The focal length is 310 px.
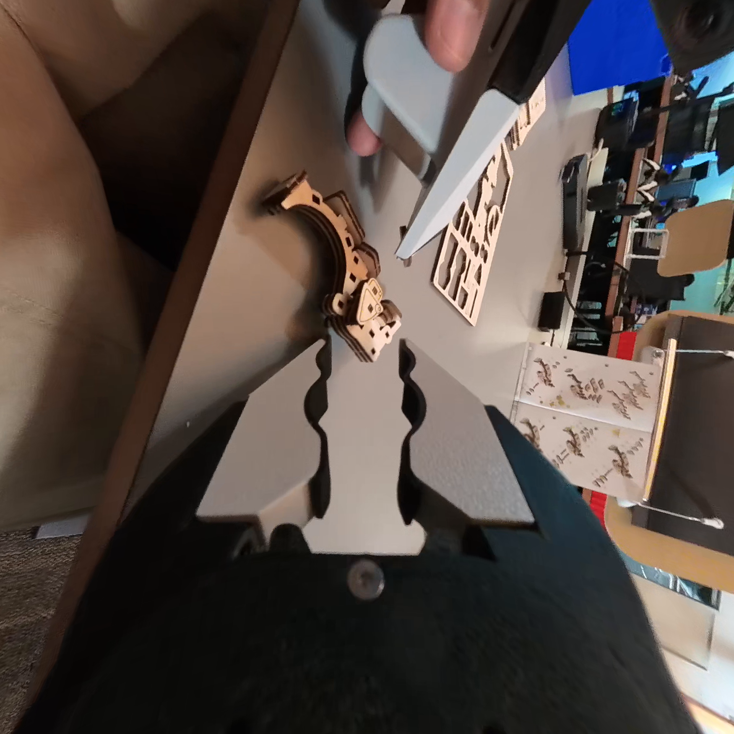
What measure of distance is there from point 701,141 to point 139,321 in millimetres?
3495

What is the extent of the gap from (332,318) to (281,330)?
0.02 meters

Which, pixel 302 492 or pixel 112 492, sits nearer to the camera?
pixel 302 492

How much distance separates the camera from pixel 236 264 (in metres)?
0.12

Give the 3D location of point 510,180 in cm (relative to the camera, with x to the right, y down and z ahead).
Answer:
(14.0, -18.3, 30.2)

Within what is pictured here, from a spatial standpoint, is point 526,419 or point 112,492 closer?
point 112,492

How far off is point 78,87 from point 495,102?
182 millimetres

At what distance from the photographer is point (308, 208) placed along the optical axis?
0.406 ft

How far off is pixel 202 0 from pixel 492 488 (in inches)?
10.41

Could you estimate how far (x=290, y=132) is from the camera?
12.6cm

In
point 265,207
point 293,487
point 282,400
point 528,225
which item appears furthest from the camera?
point 528,225

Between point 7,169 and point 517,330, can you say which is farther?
point 517,330

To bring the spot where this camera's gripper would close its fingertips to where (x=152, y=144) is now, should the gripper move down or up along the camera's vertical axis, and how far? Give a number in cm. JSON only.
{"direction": "up", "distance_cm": 10.4}

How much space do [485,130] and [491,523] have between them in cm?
12.7

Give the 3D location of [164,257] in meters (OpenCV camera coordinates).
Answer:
(-0.115, -0.063, 0.176)

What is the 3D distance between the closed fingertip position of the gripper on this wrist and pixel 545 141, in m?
0.40

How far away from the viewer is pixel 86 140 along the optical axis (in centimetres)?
15.5

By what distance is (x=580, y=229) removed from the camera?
50.8 centimetres

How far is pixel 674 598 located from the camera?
363.9 centimetres

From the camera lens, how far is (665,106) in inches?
60.44

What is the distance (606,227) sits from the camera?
69.99 inches

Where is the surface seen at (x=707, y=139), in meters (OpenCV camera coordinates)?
(2.356, -1.574, 2.133)

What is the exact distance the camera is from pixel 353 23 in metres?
0.14

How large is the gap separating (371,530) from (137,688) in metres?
0.19

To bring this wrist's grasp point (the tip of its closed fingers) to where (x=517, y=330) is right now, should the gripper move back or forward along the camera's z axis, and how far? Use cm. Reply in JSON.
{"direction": "forward", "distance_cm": 24.2}

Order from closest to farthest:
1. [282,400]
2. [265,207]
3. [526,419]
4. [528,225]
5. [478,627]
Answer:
1. [478,627]
2. [282,400]
3. [265,207]
4. [528,225]
5. [526,419]

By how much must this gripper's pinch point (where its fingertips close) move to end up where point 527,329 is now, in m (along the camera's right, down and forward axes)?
(0.225, -0.038, 0.279)
